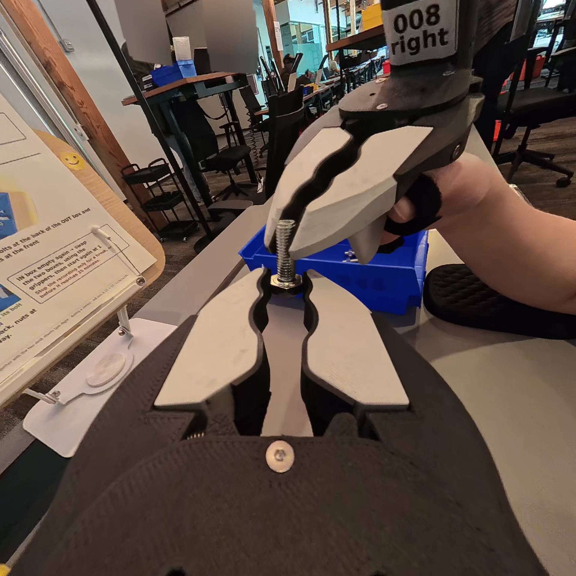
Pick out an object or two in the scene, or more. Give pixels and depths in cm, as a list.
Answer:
- grey table (467, 389): 28.0 cm
- hex nut (285, 281): 12.2 cm
- white stand (72, 412): 36.9 cm
- silver threaded bolt (285, 249): 11.5 cm
- blue bin (343, 277): 36.2 cm

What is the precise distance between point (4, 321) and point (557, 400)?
59.1cm

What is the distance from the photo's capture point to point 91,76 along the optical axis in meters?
3.77

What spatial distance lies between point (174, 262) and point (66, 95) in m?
1.66

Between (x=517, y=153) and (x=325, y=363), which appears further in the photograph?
(x=517, y=153)

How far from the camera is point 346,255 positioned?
1.697 ft

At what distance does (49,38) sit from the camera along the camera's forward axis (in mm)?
1914

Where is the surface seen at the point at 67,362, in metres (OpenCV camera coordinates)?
(-1.405, 0.474, 1.543)

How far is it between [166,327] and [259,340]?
45.6 cm

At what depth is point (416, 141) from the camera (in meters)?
0.12

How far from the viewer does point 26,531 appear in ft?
0.88

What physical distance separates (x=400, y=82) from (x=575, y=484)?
350mm

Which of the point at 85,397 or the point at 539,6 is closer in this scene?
the point at 85,397

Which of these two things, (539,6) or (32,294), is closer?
(32,294)

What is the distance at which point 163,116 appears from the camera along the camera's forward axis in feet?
7.31

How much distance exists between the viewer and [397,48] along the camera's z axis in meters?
0.15

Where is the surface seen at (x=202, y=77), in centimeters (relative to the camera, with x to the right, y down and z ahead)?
(-68.8, -168.6, 193.4)

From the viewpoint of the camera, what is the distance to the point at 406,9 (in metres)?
0.13
